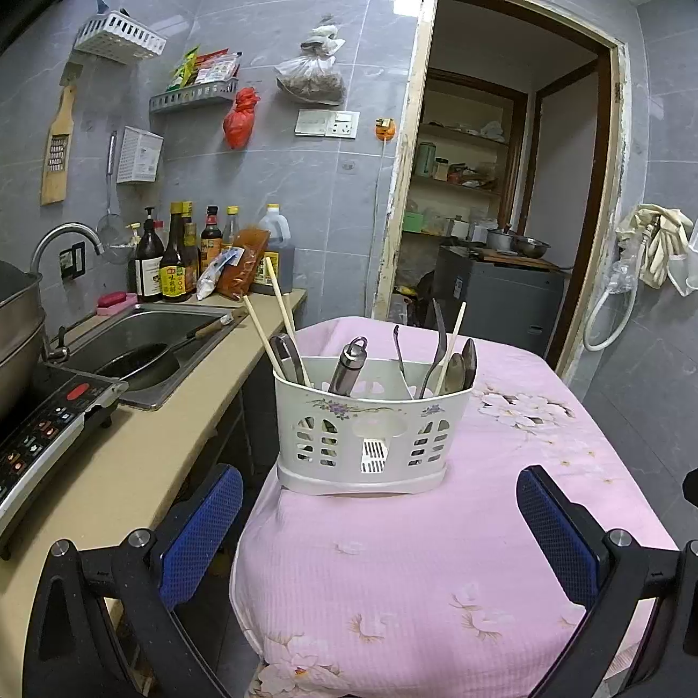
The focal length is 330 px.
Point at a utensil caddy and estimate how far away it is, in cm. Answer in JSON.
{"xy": [377, 440], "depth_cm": 29.4}
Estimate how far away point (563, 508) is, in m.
0.078
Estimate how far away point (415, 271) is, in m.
2.173
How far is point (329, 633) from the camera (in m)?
0.189
